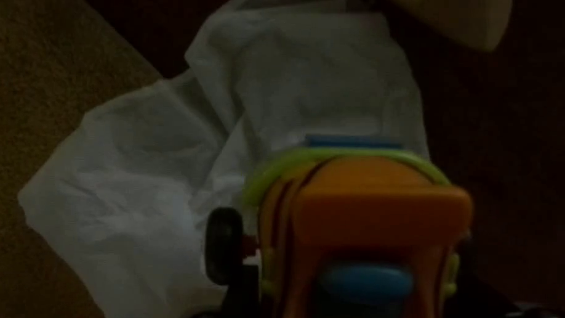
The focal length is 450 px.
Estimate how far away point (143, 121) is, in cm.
19.8
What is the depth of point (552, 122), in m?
0.207
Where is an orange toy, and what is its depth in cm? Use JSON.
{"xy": [378, 217], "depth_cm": 12.3}
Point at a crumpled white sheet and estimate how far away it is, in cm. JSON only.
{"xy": [126, 207], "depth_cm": 20.0}
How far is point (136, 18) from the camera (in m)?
0.198
